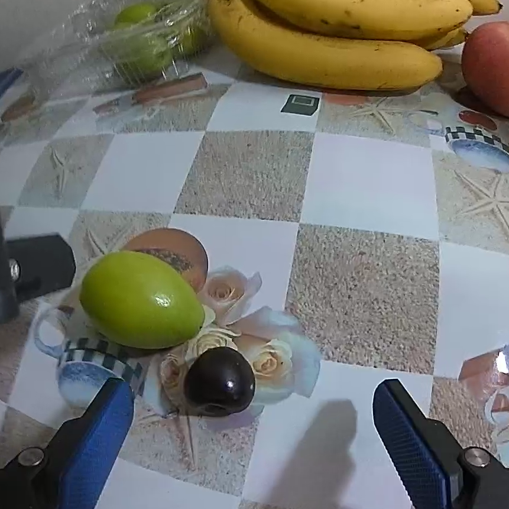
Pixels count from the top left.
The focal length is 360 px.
Prompt: If the wrist camera were aimed at the yellow bananas, which way should it pan to aim at the dark plum, left or right?
Response: Left

Prompt: From the camera's viewpoint, should the yellow bananas be moved right or left to close the sideways gap to the dark plum?
Response: Left

Prompt: If a horizontal line swept down the image from its top edge, which would it touch first, the yellow bananas or the dark plum?
Response: The yellow bananas

